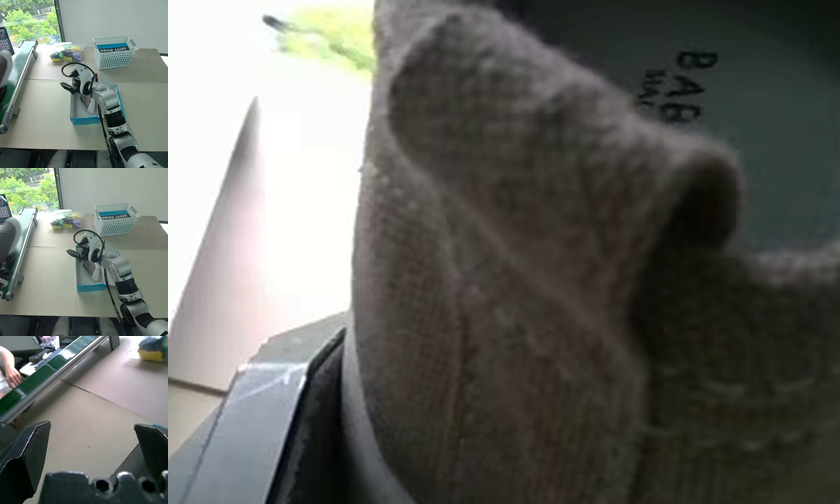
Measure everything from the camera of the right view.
> How far off is point (666, 100) from whoever took this picture?
9.6 cm, roughly.
> Depth order question: does point (674, 111) come after point (811, 426) going away from the camera?
Yes.
> Report the depth value at point (786, 426).
The camera is 5.7 cm from point (786, 426).
> Need to know the nearer one: point (467, 446) or point (746, 131).
Point (467, 446), I think.
> Calculate the distance from point (786, 426) to point (674, 111).
approx 4.6 cm
> Depth reading at point (385, 121)?
6.1 cm.
> What's the as-the-crow-flies distance from point (467, 446) to point (666, 100)?
It comes to 4.9 cm.
